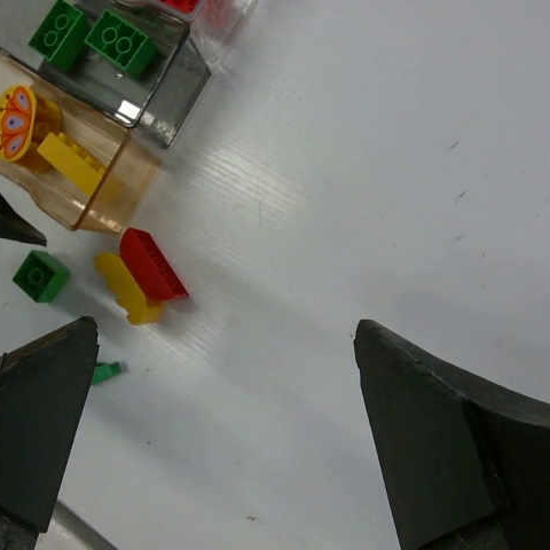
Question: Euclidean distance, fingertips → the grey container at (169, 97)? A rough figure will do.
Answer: 9 inches

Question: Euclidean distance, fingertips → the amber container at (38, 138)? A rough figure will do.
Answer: 12 inches

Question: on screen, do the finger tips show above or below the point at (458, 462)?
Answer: above

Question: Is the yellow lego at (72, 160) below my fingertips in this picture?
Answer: no

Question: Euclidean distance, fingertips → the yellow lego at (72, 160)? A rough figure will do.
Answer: 10 inches

